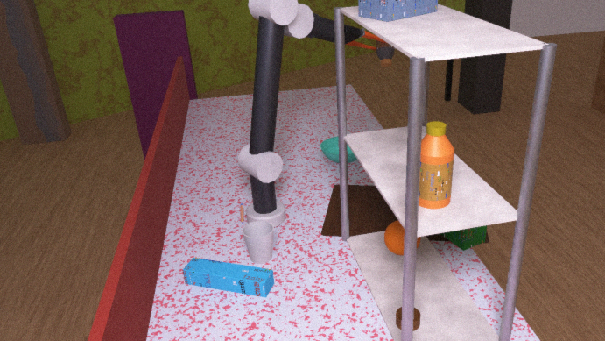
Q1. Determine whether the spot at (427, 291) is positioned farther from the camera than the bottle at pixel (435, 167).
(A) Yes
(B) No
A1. A

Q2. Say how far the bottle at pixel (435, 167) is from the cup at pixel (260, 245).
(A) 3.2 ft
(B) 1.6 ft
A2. B

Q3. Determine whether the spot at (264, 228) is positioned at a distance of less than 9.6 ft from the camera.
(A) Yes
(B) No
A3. A

